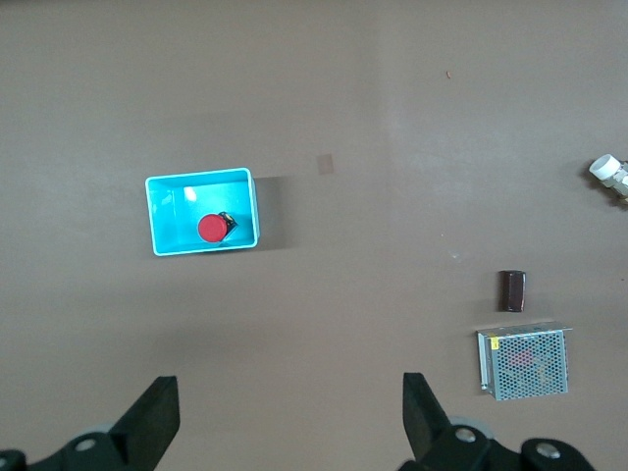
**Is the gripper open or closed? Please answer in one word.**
Open

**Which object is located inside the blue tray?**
The item with a round red top

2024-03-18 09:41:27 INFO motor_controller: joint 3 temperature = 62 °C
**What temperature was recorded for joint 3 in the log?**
The recorded temperature for joint 3 was 62 °C.

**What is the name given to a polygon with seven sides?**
A heptagon

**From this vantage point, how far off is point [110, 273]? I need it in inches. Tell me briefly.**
The image puts point [110, 273] at a depth of 23.4 inches.

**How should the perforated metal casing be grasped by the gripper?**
Firmly, by its opposite sides

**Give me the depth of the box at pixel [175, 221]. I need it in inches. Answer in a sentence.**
The estimated depth of the box at pixel [175, 221] from the camera is 23.0 inches.

